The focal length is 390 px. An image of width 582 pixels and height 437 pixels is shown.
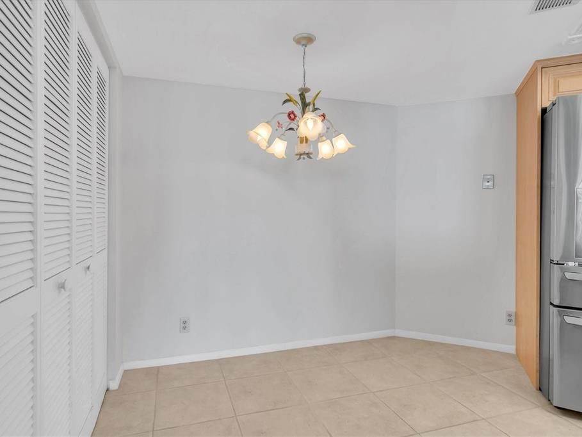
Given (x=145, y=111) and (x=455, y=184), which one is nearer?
(x=145, y=111)

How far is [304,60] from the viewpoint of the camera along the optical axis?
2.63 metres

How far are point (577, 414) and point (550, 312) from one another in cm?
61

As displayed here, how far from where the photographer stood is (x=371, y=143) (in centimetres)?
371

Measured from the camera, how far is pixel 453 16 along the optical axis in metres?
2.10

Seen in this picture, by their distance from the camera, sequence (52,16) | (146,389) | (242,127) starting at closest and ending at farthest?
(52,16)
(146,389)
(242,127)

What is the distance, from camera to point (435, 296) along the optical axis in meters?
3.66

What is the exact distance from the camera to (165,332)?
308 centimetres

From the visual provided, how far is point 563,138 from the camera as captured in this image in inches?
93.1

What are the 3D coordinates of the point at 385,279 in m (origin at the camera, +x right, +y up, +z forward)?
(0.92, -0.59, 3.78)

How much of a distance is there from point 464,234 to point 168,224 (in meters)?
2.60

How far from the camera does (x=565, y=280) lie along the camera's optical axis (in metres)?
2.38

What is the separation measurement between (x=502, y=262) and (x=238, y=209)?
2357mm

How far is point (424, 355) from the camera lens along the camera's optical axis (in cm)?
328

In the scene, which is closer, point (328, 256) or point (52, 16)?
point (52, 16)

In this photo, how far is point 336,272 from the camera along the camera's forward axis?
142 inches

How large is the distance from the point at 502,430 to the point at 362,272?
1761 mm

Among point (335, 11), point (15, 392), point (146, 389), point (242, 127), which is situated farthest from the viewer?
point (242, 127)

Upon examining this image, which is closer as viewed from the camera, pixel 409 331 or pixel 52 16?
pixel 52 16

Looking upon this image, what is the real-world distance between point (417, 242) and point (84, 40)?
10.1 ft

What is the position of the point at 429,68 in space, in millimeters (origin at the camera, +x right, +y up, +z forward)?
(1014, 1095, 2832)

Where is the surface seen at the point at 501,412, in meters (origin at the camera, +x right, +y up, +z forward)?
(1.29, -1.19, 2.35)

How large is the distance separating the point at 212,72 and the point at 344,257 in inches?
77.0
